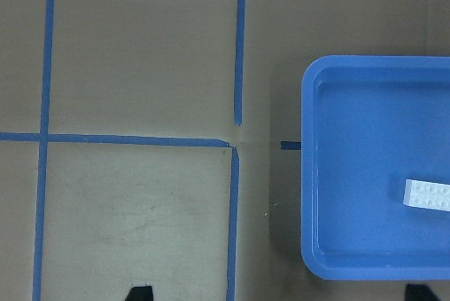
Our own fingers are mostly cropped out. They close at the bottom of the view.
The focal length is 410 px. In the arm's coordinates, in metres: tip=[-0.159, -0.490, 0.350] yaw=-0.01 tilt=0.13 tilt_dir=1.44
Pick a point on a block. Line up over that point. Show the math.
Block: at (440, 197)
Going straight down, the gripper lands at: (255, 192)
Gap right in the image ≈ 0.224 m
Gap up in the image ≈ -0.007 m
Image right, in the arm's axes = (cos(yaw), sin(yaw)) = (cos(-0.01), sin(-0.01)) = (1.000, -0.010)
Image up, in the arm's axes = (-sin(yaw), cos(yaw)) = (0.010, 1.000)
Move = gap right × image right + gap up × image up = 0.224 × (1.000, -0.010) + (-0.007) × (0.010, 1.000) = (0.224, -0.009) m
New position = tip + move = (-0.159, -0.490) + (0.224, -0.009) = (0.065, -0.499) m
Length of the move = √(0.224² + (-0.009)²) = 0.224 m
Already lined up (within 0.02 m)? 0.224 ≥ 0.02, so no
